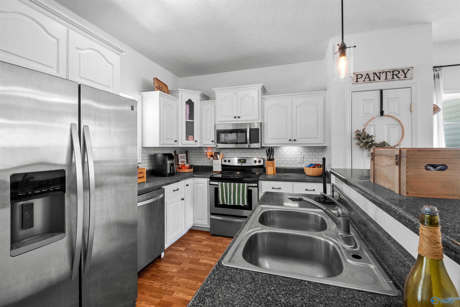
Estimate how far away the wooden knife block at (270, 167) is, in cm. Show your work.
Endpoints: (270, 160), (271, 174)
Actual size ≈ 22.9 cm
Apparent size = √((271 − 270)² + (174 − 160)²) = 14 px
Focal length ≈ 190 px
Distance = focal length × actual size ÷ apparent size = 190 × 22.9 ÷ 14 = 310.8 cm
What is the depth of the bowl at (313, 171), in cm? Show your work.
Endpoints: (304, 170), (322, 171)
Actual size ≈ 28.3 cm
Apparent size = √((322 − 304)² + (171 − 170)²) = 18 px
Distance = focal length × actual size ÷ apparent size = 190 × 28.3 ÷ 18 = 298.7 cm
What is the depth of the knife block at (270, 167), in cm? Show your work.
Endpoints: (270, 160), (271, 174)
Actual size ≈ 22.8 cm
Apparent size = √((271 − 270)² + (174 − 160)²) = 14 px
Distance = focal length × actual size ÷ apparent size = 190 × 22.8 ÷ 14 = 309.4 cm
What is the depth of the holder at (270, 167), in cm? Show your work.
Endpoints: (270, 160), (271, 174)
Actual size ≈ 23.0 cm
Apparent size = √((271 − 270)² + (174 − 160)²) = 14 px
Distance = focal length × actual size ÷ apparent size = 190 × 23.0 ÷ 14 = 312.1 cm
